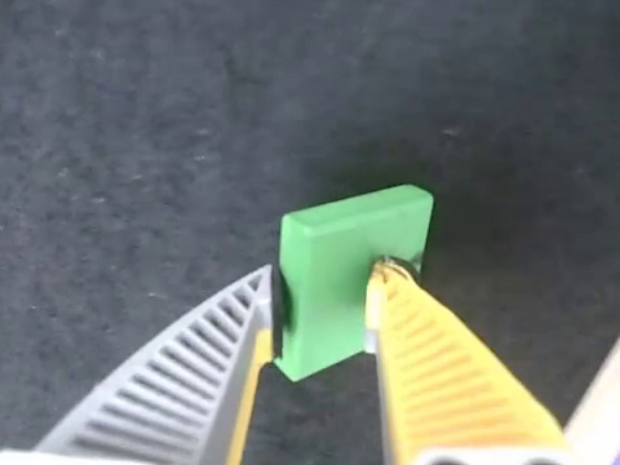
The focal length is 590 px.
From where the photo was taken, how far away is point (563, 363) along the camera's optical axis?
5.60 inches

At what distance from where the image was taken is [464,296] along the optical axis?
134 mm

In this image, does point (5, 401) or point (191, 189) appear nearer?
point (191, 189)

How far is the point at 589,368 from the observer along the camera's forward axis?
142mm

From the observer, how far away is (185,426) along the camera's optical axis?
86 millimetres

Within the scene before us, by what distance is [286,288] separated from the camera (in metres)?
0.118

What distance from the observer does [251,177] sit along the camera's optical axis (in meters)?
0.121

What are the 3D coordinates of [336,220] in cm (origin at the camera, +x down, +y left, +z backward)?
(-0.2, -0.5, -11.0)

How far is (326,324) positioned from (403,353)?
1.04 inches

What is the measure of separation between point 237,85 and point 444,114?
0.041 meters

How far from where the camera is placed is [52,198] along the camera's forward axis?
123mm

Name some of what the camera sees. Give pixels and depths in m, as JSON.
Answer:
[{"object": "green square", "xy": [345, 268], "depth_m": 0.116}]

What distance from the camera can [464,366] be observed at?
9.5 cm

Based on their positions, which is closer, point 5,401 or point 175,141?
point 175,141

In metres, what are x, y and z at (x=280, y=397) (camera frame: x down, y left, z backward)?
(0.040, 0.007, -0.147)

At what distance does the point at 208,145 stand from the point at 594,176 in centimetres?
7.9

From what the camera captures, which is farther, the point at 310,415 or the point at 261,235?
the point at 310,415
